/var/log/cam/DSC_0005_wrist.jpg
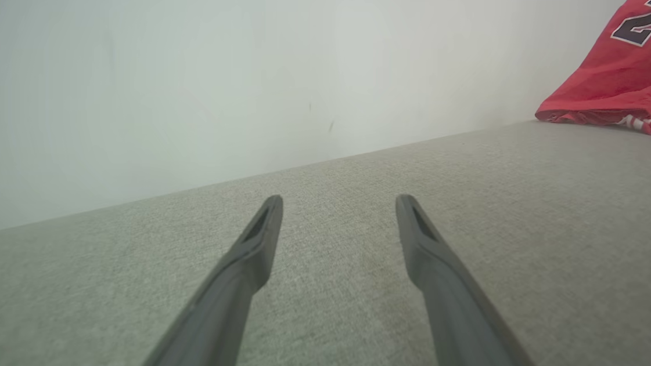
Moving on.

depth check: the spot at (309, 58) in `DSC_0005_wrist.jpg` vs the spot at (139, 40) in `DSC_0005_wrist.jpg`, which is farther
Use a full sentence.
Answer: Ranking the spot at (309, 58) in `DSC_0005_wrist.jpg` and the spot at (139, 40) in `DSC_0005_wrist.jpg` by depth, the farther comes out as the spot at (309, 58) in `DSC_0005_wrist.jpg`.
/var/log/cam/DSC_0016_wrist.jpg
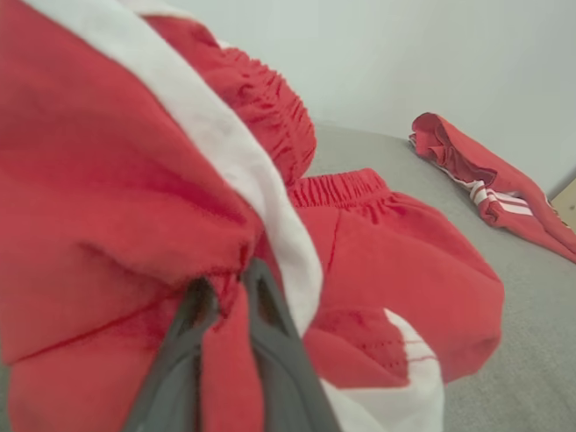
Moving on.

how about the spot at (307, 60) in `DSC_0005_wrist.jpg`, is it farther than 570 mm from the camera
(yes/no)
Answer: no
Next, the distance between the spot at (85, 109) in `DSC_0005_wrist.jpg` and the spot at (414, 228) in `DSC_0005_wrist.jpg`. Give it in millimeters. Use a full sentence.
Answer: A string stretched from the spot at (85, 109) in `DSC_0005_wrist.jpg` to the spot at (414, 228) in `DSC_0005_wrist.jpg` would measure 426 mm.
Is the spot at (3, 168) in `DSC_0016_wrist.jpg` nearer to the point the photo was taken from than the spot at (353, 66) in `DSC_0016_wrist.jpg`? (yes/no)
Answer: yes
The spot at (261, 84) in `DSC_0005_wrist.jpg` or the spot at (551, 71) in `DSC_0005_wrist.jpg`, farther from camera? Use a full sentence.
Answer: Between the spot at (261, 84) in `DSC_0005_wrist.jpg` and the spot at (551, 71) in `DSC_0005_wrist.jpg`, the one lying at greater depth is the spot at (551, 71) in `DSC_0005_wrist.jpg`.
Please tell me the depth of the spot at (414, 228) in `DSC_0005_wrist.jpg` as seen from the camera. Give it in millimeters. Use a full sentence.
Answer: Looking through the camera, the spot at (414, 228) in `DSC_0005_wrist.jpg` is about 88 mm away.
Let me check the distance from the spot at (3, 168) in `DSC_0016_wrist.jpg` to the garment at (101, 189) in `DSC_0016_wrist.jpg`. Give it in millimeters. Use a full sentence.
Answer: As the crow flies, the spot at (3, 168) in `DSC_0016_wrist.jpg` to the garment at (101, 189) in `DSC_0016_wrist.jpg` is 27 mm.
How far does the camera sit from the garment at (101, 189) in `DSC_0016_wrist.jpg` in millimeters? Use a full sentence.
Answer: Looking through the camera, the garment at (101, 189) in `DSC_0016_wrist.jpg` is about 92 mm away.
